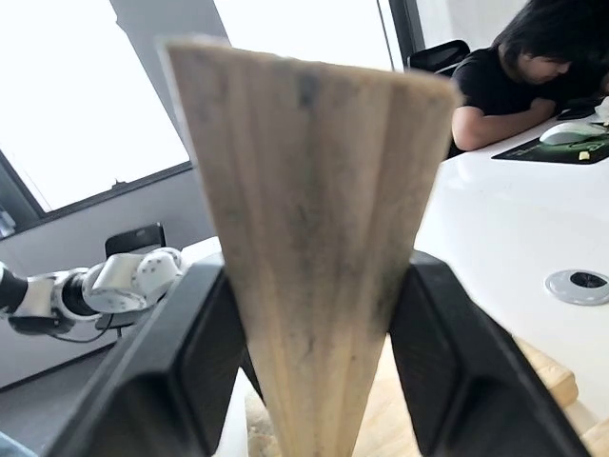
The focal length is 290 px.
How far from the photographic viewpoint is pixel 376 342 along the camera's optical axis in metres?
0.079

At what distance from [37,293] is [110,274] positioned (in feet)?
0.444

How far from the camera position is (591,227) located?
37.6cm

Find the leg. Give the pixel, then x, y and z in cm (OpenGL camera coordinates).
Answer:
(309,239), at (0.0, 0.1, -6.1)

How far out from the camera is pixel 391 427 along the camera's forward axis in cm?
21.1

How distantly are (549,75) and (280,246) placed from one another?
117.6cm

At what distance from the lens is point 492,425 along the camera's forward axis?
0.175 feet

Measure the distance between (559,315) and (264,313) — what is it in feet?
1.071

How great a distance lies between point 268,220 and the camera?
0.199ft

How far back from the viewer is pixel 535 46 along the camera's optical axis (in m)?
0.802

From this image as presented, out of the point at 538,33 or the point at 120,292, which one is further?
the point at 538,33

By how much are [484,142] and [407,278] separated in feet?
3.212

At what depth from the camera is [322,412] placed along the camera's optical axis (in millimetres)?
94

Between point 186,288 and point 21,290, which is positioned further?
point 21,290

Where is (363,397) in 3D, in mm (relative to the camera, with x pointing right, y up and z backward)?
(18, -50, -94)

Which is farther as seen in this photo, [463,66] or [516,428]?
[463,66]

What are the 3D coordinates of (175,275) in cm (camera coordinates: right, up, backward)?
(-14.4, -3.6, -31.3)

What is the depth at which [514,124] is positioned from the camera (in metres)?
0.850
